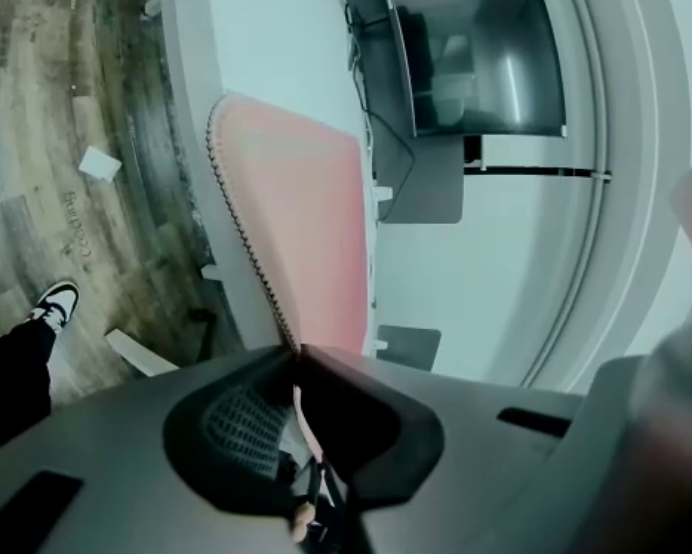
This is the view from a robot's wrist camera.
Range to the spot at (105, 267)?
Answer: 47.4 cm
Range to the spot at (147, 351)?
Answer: 49.2 cm
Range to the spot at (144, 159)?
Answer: 52.9 cm
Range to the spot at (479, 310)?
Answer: 111.3 cm
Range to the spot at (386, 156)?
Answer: 57.3 cm
